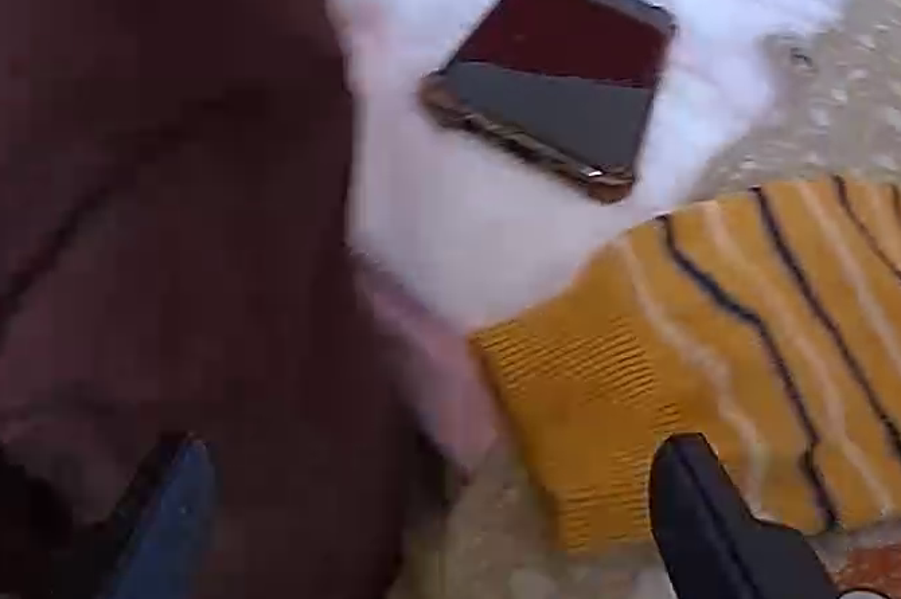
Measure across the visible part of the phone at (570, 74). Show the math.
Actual size ≈ 7.5 cm
Endpoints: (474, 28), (650, 112)
Size in the image = sqrt((650 - 474)^2 + (112 - 28)^2) = 195 px
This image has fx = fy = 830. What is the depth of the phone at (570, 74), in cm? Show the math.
Depth = focal length * actual size / size in the image = 830 * 7.5 / 195 = 31.9 cm
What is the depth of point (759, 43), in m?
0.365
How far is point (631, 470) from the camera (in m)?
0.198
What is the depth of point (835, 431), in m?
0.209
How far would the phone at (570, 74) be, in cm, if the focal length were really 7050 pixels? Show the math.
Depth = focal length * actual size / size in the image = 7050 * 7.5 / 195 = 271.2 cm
